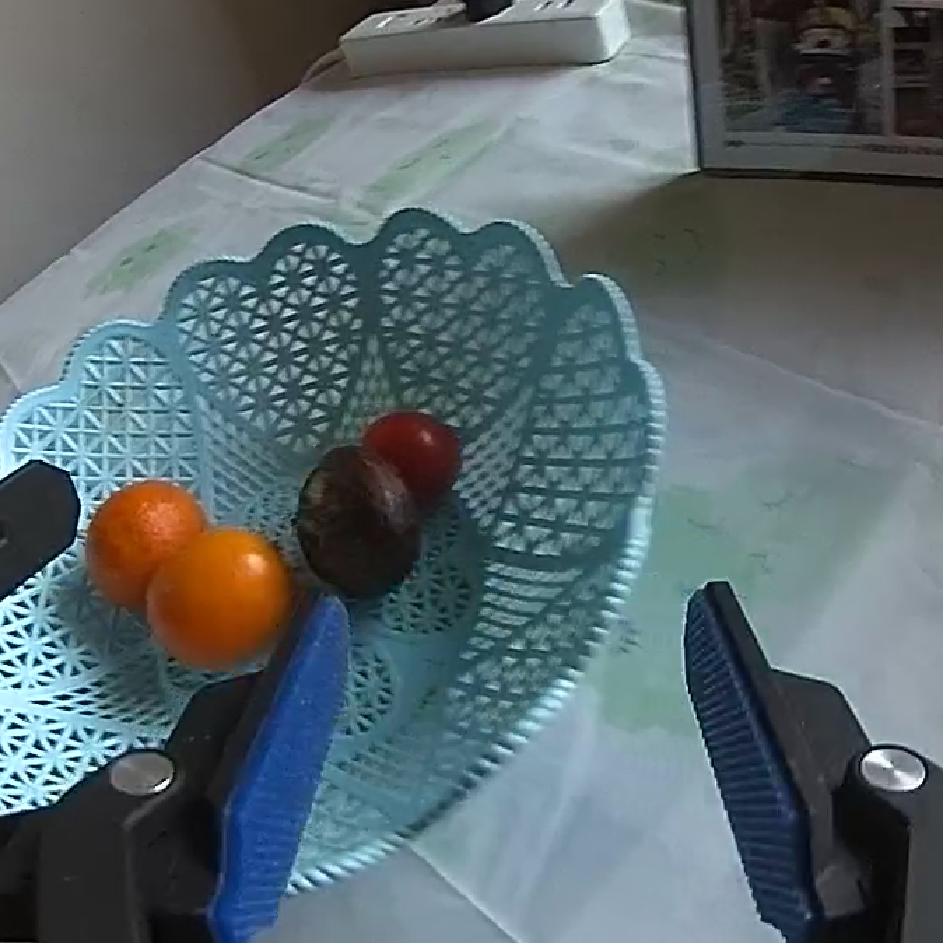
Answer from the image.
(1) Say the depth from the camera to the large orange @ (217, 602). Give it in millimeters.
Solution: 206
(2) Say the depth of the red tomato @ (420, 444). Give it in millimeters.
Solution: 239
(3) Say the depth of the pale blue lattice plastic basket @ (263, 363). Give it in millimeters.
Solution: 286
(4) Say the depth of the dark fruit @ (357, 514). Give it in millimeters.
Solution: 217
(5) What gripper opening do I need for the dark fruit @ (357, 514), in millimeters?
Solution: 37
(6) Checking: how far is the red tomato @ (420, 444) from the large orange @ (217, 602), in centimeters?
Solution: 7.1
